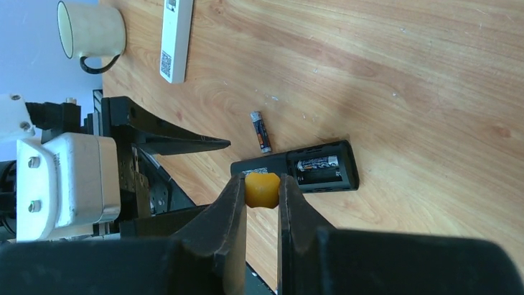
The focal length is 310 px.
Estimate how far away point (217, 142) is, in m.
0.283
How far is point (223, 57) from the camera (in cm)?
34.0
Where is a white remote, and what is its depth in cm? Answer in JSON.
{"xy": [176, 24], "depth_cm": 36.3}
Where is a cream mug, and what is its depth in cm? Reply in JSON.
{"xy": [92, 27], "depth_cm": 48.8}
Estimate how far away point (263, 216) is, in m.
0.340
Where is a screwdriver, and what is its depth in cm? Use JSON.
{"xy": [261, 193], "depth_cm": 12.5}
